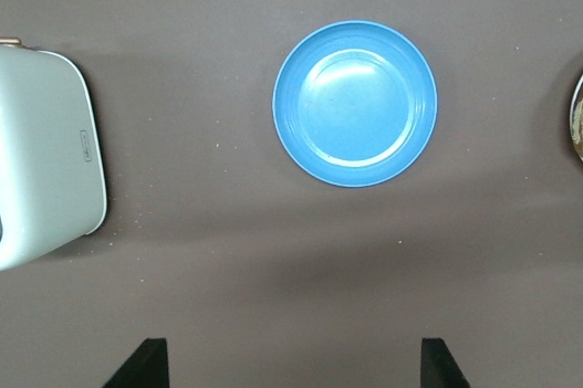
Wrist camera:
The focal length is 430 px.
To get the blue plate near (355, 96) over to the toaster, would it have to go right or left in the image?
Left
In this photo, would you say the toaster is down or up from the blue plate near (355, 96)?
Down
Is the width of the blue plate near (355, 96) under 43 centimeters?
Yes
